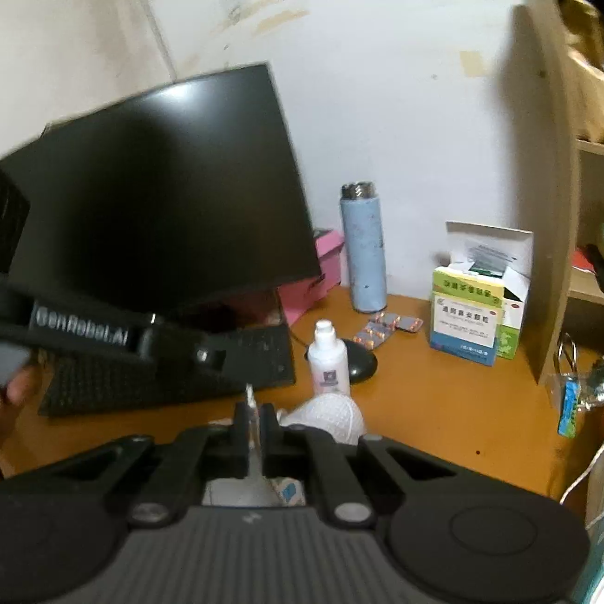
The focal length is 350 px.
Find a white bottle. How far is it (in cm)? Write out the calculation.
Location: (328, 353)
Opposite edges: (308, 360), (346, 356)
Span in pixels = √((346 - 308)² + (360 - 356)²) = 38 px
Real span ≈ 4.3 cm
Depth = focal length · real span / span in pixels = 350 · 4.3 / 38 = 39.6 cm
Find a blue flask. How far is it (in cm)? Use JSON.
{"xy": [359, 200], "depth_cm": 47.9}
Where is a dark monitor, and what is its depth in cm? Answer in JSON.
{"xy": [168, 198], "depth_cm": 43.4}
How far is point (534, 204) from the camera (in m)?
0.359
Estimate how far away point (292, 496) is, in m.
0.208
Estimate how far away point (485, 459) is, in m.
0.276
